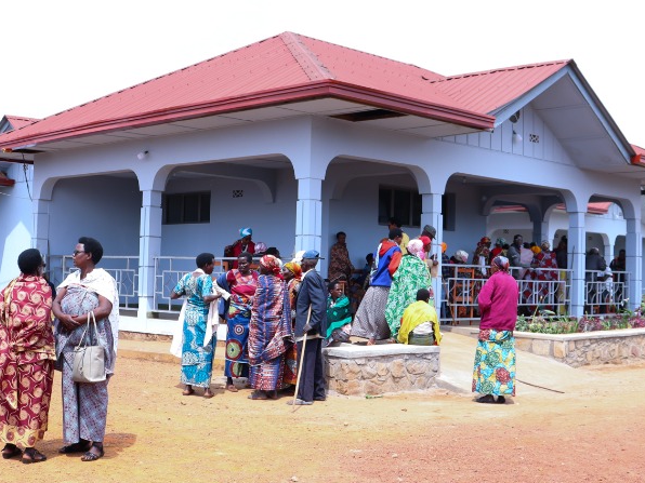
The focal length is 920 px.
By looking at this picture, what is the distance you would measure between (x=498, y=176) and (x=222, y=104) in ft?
17.7

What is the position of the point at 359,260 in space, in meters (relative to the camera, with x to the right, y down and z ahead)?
(0.68, 0.35, 16.73)

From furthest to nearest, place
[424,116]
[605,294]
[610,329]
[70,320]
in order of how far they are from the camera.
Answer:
[605,294] > [610,329] > [424,116] > [70,320]

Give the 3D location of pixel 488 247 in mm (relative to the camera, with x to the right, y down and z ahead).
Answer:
(2980, 112, 16523)

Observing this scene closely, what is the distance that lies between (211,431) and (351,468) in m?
1.64

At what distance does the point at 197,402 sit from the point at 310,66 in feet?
16.4

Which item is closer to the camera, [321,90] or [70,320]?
[70,320]

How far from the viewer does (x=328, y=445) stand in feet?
23.7

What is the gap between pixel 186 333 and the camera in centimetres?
943

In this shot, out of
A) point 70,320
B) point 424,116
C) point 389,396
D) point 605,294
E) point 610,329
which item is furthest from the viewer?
point 605,294

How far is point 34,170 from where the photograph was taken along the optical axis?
1761 cm

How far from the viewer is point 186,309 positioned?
9.49 meters

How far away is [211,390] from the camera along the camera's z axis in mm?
9729

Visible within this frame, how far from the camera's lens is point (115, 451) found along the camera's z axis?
6.83m

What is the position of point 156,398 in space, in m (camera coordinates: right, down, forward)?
(-1.68, 1.58, 9.28)

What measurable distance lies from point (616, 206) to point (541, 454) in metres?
25.6

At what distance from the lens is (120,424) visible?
308 inches

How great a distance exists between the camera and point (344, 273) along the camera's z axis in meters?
14.6

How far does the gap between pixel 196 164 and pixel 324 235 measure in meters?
2.46

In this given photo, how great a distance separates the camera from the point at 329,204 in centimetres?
1621

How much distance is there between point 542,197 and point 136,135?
32.8ft

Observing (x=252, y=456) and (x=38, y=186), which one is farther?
(x=38, y=186)
